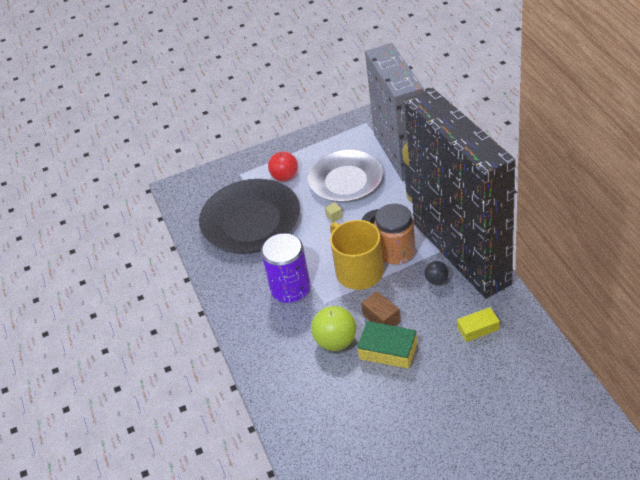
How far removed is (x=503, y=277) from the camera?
1.73 metres

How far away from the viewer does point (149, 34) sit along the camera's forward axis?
4.12 meters

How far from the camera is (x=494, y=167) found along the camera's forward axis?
1.53 m

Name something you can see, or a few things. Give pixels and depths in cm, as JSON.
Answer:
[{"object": "block", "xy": [333, 212], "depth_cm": 190.2}]

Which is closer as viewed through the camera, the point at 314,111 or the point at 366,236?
the point at 366,236

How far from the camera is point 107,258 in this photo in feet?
10.68

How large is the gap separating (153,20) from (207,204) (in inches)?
95.50

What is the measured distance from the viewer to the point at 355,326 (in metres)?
1.69

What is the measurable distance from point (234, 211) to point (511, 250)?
56.7 centimetres

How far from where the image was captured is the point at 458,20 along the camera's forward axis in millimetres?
3921

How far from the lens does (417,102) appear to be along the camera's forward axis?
1.66 metres

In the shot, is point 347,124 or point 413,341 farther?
point 347,124

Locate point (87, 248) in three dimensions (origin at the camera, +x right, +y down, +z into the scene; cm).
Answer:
(-76.5, 2.8, 329.9)

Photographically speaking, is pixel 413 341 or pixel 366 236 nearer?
pixel 413 341

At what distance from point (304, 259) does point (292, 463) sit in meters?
0.36

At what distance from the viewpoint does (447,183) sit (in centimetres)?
166.7

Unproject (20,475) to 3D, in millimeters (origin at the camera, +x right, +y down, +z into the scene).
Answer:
(-814, 640, 2724)

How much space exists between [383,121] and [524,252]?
0.85 metres
